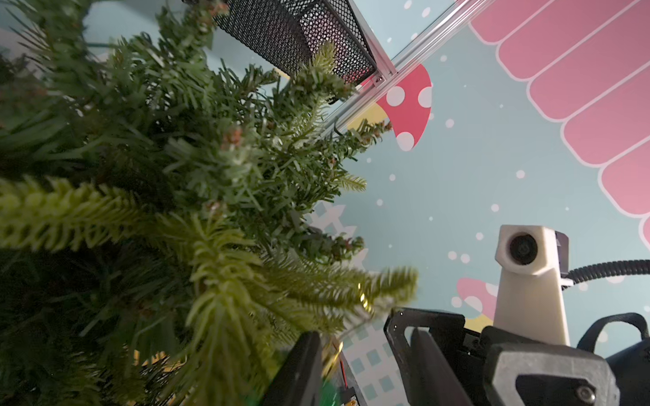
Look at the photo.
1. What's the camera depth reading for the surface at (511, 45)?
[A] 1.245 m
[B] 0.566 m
B
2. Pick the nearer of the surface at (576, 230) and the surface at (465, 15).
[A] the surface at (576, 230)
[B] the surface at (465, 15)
A
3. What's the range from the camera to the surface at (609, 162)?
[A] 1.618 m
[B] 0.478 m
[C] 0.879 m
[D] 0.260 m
B
